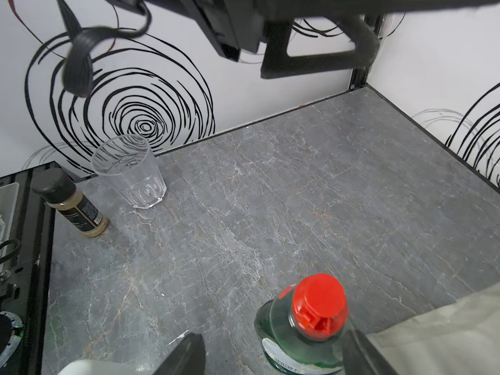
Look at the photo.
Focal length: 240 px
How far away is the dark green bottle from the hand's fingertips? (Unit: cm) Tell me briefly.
Distance is 3.1 centimetres.
